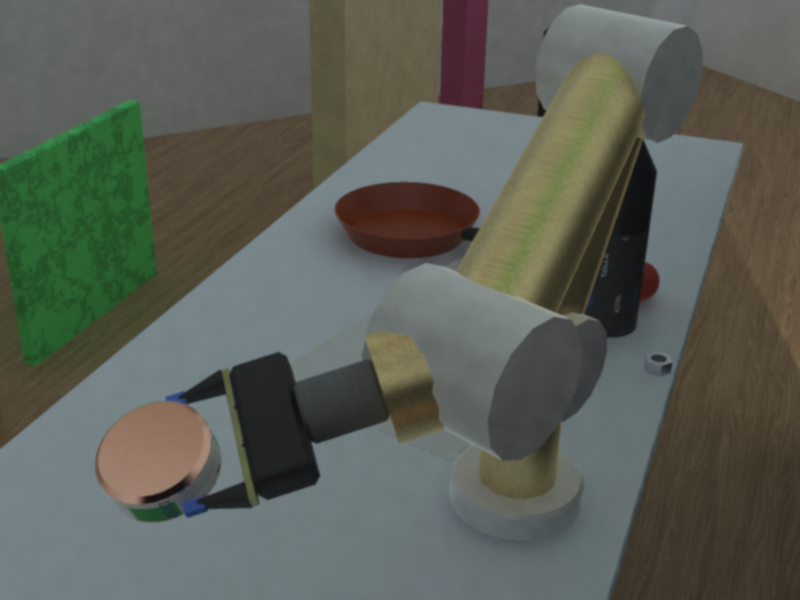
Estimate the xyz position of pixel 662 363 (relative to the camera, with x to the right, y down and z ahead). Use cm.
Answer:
(34.3, 8.3, 142.1)

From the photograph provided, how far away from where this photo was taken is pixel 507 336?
0.730 meters

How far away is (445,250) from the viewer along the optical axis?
1.742 meters

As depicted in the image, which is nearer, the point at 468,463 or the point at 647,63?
the point at 647,63

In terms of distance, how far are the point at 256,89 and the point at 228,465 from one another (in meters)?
3.315

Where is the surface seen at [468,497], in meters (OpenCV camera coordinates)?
(0.072, 0.207, 1.139)

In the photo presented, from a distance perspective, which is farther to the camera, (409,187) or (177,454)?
(409,187)

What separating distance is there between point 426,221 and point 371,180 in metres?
0.218

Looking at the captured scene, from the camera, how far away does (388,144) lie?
7.212ft

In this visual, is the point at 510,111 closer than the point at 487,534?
No

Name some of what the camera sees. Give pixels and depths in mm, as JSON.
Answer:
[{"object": "can", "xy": [158, 461], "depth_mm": 762}]

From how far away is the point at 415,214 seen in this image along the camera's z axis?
187.5 centimetres

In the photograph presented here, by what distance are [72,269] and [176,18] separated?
1.632 m

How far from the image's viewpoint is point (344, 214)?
5.955 ft

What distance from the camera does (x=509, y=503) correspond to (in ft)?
3.709

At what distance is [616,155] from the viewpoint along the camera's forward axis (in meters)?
0.931

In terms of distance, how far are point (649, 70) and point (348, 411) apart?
439 millimetres

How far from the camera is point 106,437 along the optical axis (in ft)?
2.567
